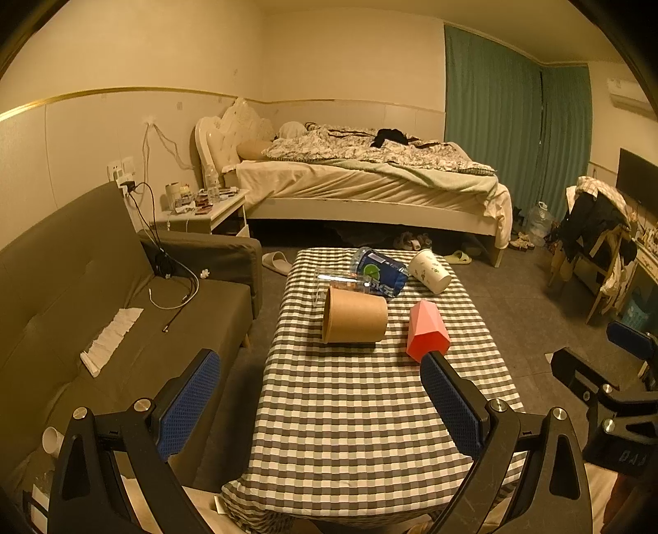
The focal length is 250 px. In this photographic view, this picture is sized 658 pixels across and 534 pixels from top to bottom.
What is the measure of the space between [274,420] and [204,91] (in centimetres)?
191.3

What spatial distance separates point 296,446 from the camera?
0.26 metres

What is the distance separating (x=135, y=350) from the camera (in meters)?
0.59

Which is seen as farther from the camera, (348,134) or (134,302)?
(348,134)

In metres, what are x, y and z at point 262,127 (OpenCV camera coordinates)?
(-0.558, -1.502, 2.102)

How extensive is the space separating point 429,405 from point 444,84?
3.24m

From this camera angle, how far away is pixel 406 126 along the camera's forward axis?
237.5cm

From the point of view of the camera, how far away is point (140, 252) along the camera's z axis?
0.84 m

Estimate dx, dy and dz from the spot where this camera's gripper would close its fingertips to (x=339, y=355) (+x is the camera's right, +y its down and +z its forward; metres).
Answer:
(0.030, 0.079, 0.246)

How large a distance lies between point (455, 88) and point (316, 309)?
322.8 cm

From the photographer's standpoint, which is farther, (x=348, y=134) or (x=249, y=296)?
(x=348, y=134)

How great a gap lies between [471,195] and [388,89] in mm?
1808

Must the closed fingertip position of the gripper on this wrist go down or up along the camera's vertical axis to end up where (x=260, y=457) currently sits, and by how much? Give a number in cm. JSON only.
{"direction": "down", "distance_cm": 17.2}

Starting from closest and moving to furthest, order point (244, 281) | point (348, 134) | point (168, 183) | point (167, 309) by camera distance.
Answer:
point (167, 309), point (244, 281), point (168, 183), point (348, 134)

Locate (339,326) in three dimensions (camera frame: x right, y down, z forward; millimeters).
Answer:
(28, 63, 349)

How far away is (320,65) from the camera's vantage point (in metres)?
2.06

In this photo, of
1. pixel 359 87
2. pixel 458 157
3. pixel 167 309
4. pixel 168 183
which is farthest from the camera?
pixel 359 87

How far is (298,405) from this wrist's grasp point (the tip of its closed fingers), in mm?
218

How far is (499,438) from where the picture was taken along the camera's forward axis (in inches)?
1.90

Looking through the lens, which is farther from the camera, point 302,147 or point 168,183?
point 302,147

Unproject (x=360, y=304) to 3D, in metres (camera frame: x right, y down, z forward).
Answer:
(0.058, 0.034, 0.357)

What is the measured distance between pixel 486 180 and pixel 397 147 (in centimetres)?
73.1

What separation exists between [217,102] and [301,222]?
3.956 feet

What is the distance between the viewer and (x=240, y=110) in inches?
67.10

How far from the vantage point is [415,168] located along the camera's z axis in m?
1.35

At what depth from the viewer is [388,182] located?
1.39m

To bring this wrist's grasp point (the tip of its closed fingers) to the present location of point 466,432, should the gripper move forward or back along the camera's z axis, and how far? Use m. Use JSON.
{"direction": "back", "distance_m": 0.067}
